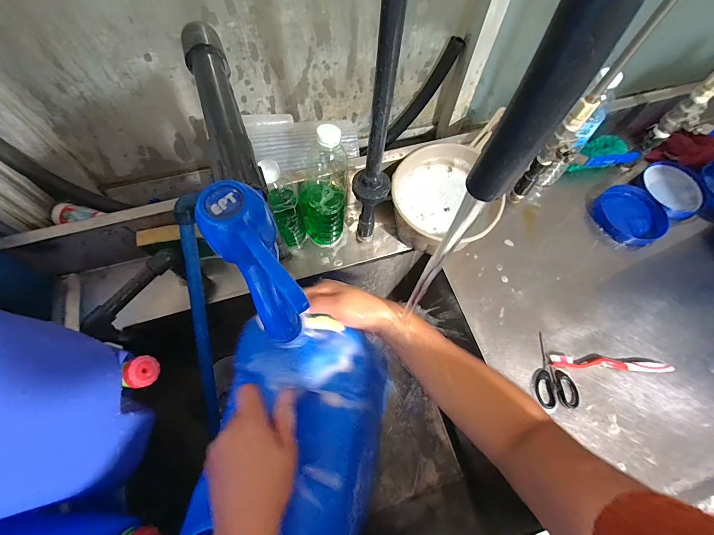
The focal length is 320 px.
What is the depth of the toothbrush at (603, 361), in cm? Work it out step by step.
Opposite edges: (549, 360), (671, 365)
Actual size across the line of sight: about 18.5 cm
Size in pixels = sqrt((671 - 549)^2 + (365 - 360)^2) = 122 px
Depth = focal length * actual size / size in pixels = 320 * 18.5 / 122 = 48.5 cm
